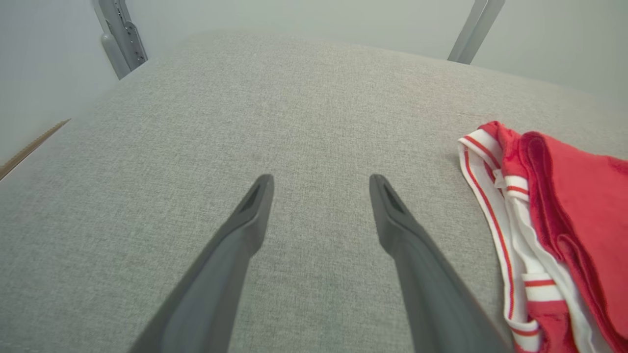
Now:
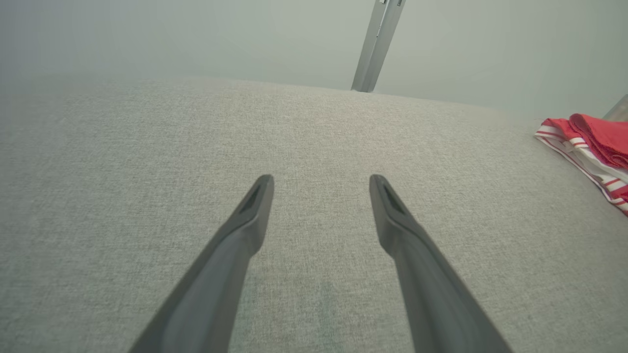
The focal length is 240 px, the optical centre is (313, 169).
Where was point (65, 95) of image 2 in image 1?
[247, 40]
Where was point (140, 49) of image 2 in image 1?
[266, 19]
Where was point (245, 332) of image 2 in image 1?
[406, 178]
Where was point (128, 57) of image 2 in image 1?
[256, 25]
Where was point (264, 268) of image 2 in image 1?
[412, 151]
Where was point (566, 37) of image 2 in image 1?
out of view
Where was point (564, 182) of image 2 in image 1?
out of view
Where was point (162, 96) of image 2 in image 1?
[314, 47]
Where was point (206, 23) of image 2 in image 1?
out of view
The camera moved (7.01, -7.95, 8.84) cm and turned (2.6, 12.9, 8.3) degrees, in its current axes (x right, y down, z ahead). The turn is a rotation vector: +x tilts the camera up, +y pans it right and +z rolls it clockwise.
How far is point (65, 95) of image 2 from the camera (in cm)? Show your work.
Same point in image 1: (247, 40)
Lens distortion: too large to triangulate
Depth by eye ≈ 25.7 cm
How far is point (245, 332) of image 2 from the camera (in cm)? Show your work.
Same point in image 1: (406, 178)
Lens distortion: small
Without the rotation = (406, 178) rotated by (-2.6, -12.9, -8.3) degrees = (349, 179)
Disparity in y = 179 - 332 = -153 px
Pixels from centre = 179 - 169 = 10 px
Depth = (focal length · move down - pixels from centre · move ahead) / disparity = (240 · (-7.95) - 10 · 8.84) / (-153) = (-1908 - 88.4) / (-153) = -1996.4 / (-153) = 13.0 cm
